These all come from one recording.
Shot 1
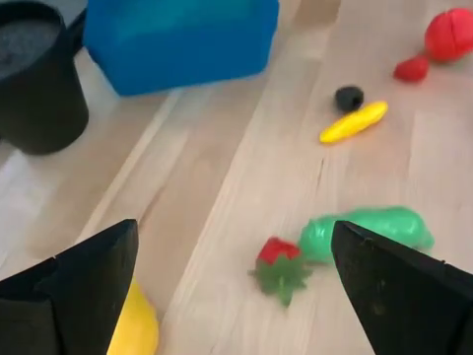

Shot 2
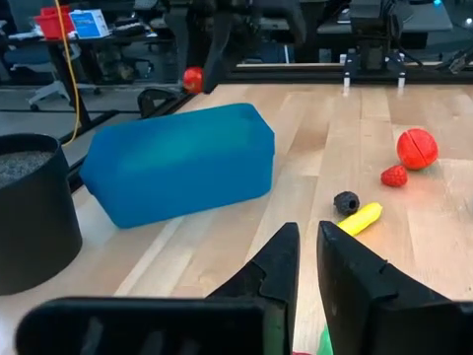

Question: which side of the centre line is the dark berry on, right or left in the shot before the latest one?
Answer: Right

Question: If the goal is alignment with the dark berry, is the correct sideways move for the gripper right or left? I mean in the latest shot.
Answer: Right

